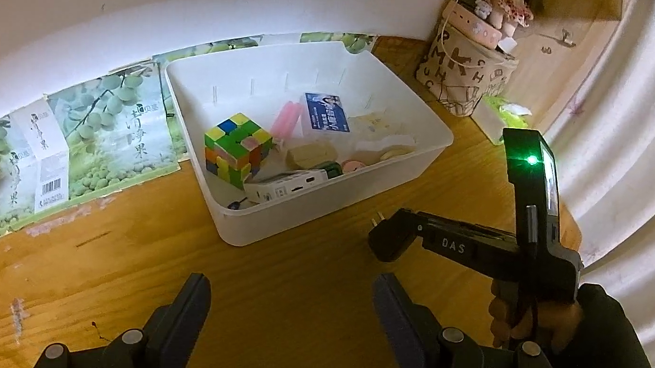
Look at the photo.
Question: If the arm adds an item to the right end of the row formed by the black USB charger plug at 391,239 and the colourful puzzle cube at 236,150, which one does it go next to, the colourful puzzle cube at 236,150 or the black USB charger plug at 391,239?
Answer: The black USB charger plug.

Question: Knock the colourful puzzle cube at 236,150 into the black USB charger plug at 391,239: which way does the black USB charger plug at 391,239 go on camera, right or left?
Answer: Right.

Question: If a hook dragged the printed fabric bag at 464,75 horizontally until it lined up with the picture's centre, would it move left or right?
Answer: Left.

